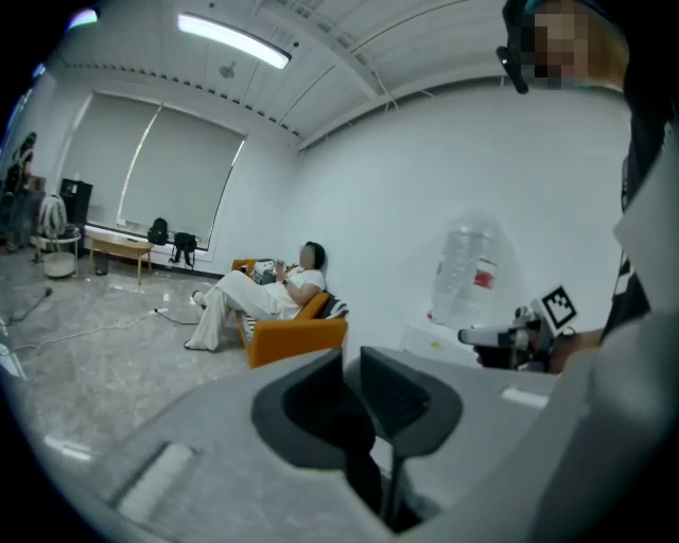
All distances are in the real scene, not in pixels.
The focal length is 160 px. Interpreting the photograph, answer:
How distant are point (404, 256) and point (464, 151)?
825 millimetres

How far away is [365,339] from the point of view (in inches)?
42.60

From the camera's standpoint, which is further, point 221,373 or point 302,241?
point 302,241

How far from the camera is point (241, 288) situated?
3.507 ft

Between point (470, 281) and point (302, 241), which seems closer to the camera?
point (470, 281)

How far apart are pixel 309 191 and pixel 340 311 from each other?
5.598 feet

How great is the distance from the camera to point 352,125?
1687mm

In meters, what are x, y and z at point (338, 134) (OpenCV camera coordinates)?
(-0.107, -1.925, 1.872)

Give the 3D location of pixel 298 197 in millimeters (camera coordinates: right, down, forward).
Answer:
(-727, -1095, 2264)

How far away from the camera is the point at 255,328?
75.9 centimetres

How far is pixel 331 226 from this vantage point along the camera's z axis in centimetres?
156.5

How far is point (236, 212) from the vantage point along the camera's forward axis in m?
2.193

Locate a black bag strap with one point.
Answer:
(366, 478)

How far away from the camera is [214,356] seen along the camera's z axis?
0.923 m

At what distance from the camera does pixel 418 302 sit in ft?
2.870

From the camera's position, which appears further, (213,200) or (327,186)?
(213,200)

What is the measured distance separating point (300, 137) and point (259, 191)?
1309 mm

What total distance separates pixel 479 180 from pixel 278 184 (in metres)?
2.790
